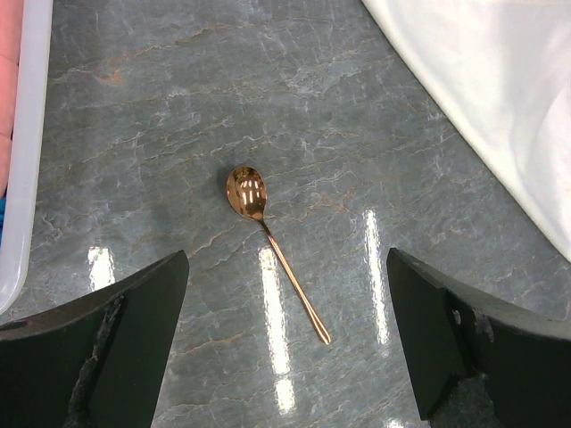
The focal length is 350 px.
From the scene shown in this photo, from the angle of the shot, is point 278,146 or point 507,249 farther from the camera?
point 507,249

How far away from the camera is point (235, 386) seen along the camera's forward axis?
343mm

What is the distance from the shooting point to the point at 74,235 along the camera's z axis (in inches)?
11.72

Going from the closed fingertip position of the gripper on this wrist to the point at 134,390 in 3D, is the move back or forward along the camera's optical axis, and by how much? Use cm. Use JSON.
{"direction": "back", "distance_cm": 5.0}

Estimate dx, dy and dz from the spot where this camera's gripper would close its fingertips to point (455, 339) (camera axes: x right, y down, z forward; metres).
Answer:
(0.044, 0.013, -0.061)

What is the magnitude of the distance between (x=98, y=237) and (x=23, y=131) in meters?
0.124

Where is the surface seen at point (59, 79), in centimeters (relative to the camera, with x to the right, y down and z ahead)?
(-19.8, -11.6, 29.6)

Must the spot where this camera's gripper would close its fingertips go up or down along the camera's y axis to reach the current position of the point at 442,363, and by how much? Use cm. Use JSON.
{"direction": "down", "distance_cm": 2.3}

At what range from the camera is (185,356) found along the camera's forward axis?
32.7 centimetres

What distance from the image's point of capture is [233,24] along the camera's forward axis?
1.157 ft

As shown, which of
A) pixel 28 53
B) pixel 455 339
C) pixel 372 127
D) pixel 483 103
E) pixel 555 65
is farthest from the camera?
pixel 555 65

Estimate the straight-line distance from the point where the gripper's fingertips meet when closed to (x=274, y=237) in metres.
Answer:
0.214

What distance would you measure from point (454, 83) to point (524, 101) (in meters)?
0.135

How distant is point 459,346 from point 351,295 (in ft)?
1.030

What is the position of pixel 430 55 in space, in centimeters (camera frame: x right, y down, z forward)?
(17.9, -20.5, 44.5)

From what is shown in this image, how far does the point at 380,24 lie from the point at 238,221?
0.295 meters

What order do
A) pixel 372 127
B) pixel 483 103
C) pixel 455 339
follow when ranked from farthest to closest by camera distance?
pixel 483 103 > pixel 372 127 > pixel 455 339

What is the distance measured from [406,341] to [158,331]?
0.286 ft

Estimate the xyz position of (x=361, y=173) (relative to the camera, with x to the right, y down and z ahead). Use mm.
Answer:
(82, -48, 403)

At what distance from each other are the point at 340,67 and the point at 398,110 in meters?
0.089

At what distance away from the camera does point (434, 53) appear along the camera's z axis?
44.7 centimetres

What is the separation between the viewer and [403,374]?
41.6cm

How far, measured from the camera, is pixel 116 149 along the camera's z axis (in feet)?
1.021

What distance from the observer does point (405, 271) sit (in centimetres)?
12.6

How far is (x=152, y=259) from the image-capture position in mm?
320

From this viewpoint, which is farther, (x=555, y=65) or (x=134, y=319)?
(x=555, y=65)
